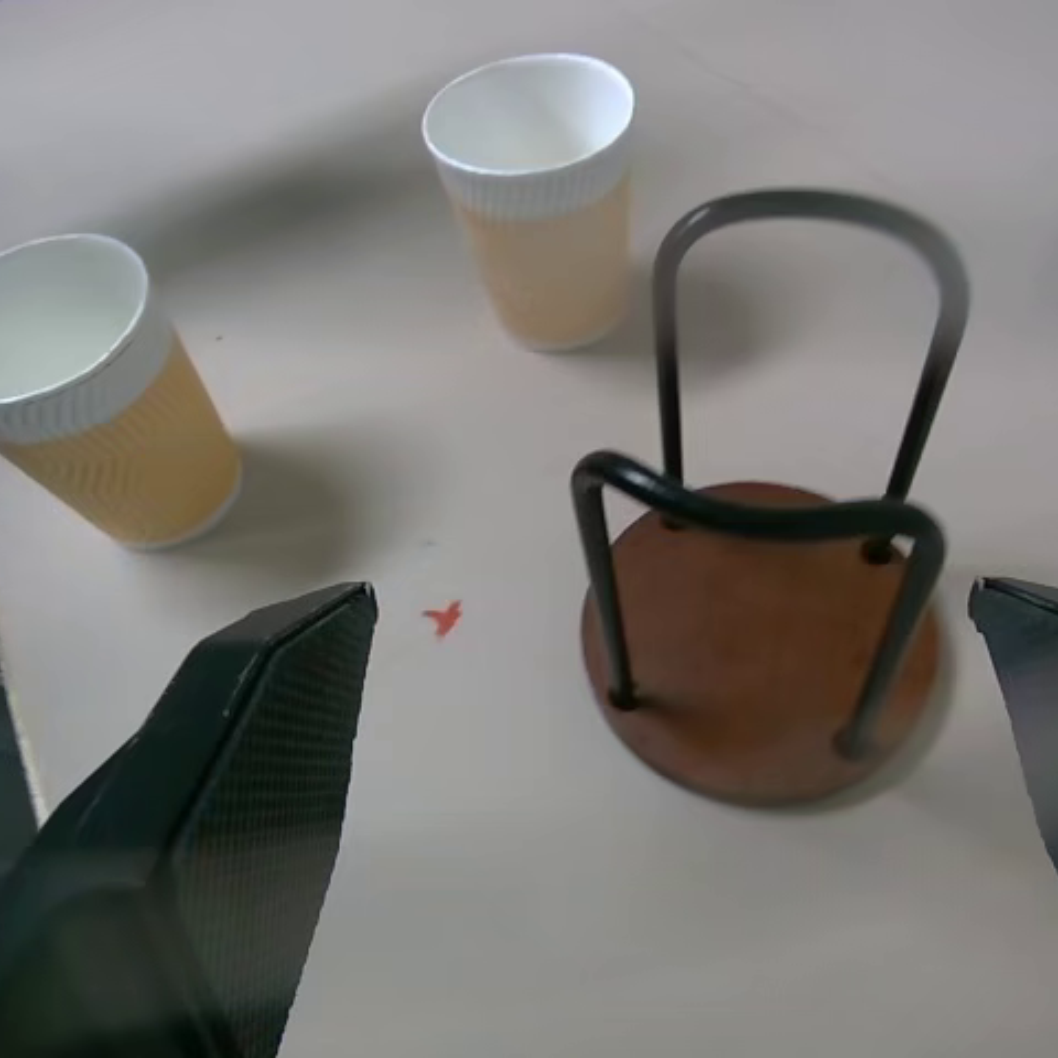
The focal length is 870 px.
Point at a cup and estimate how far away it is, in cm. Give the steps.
Location: (47, 347)
Opposite edges: (26, 473), (153, 298)
Apparent size = sqrt((153 - 26)^2 + (473 - 298)^2) = 216 px
True size ≈ 6.7 cm
Distance from the camera = focal length * true size / apparent size = 870 * 6.7 / 216 = 27.0 cm
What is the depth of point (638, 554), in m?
0.281
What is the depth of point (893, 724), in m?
0.243
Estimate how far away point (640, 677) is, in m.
0.257
